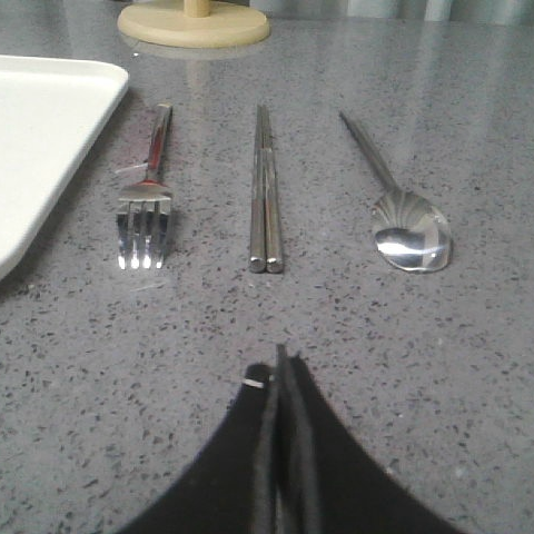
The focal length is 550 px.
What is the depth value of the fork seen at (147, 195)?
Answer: 25.6 cm
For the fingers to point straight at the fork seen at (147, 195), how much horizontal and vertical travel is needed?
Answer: left by 6.1 cm and up by 0.7 cm
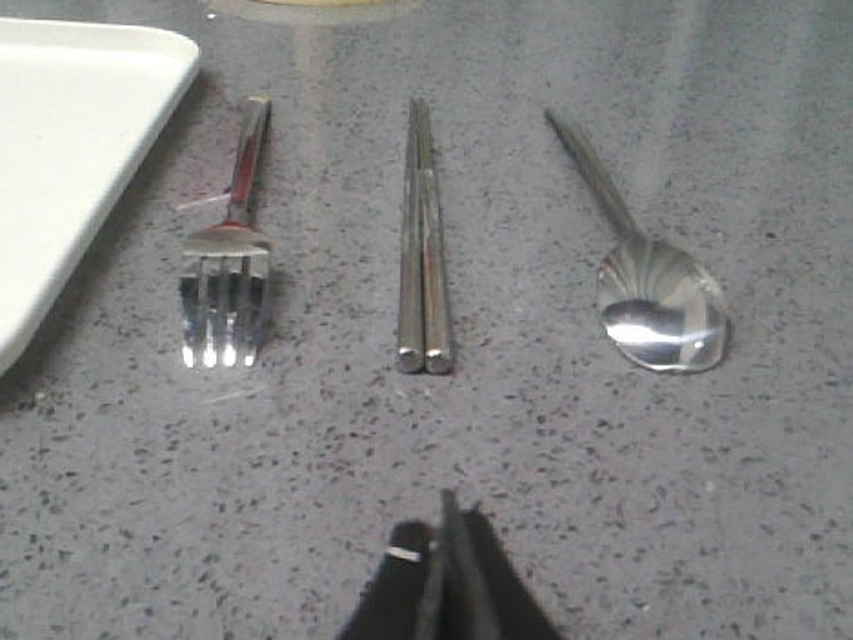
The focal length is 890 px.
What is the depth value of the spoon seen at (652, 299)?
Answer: 26.1 cm
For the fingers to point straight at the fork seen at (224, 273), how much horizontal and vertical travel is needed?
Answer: left by 6.0 cm and up by 0.2 cm
